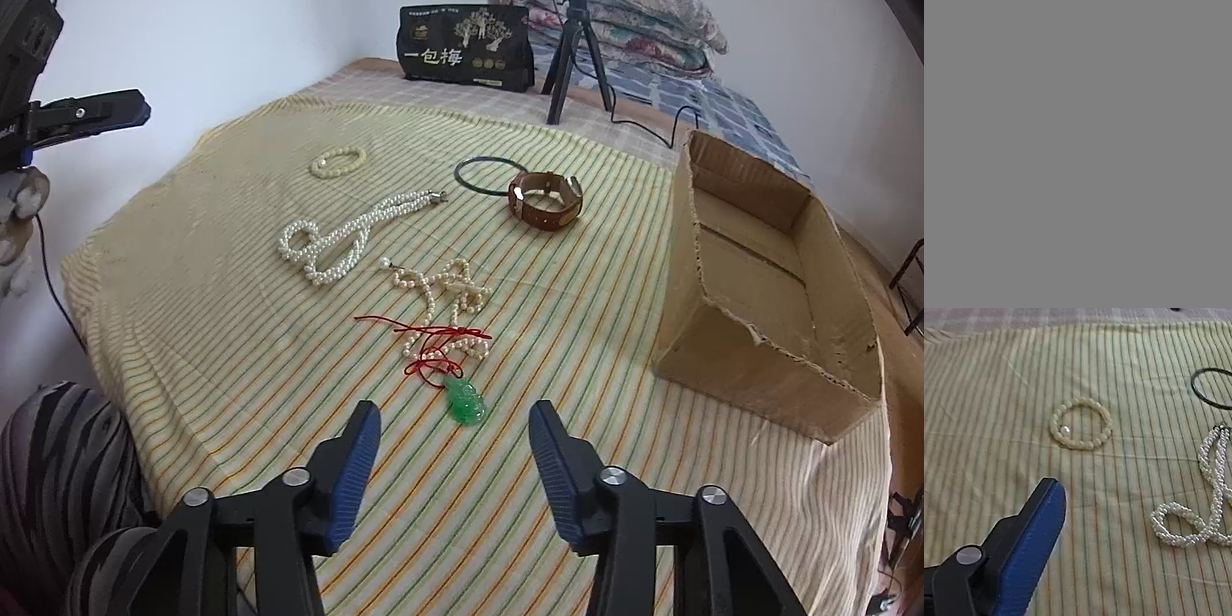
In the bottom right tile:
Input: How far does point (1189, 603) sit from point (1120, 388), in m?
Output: 0.217 meters.
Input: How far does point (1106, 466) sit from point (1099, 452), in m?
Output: 0.016 meters.
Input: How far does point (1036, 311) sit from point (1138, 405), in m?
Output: 0.209 meters.
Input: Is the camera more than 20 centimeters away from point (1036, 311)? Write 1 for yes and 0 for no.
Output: 1
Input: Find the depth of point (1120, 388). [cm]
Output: 34.9 centimeters.
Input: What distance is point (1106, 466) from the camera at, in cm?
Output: 29.6 centimeters.
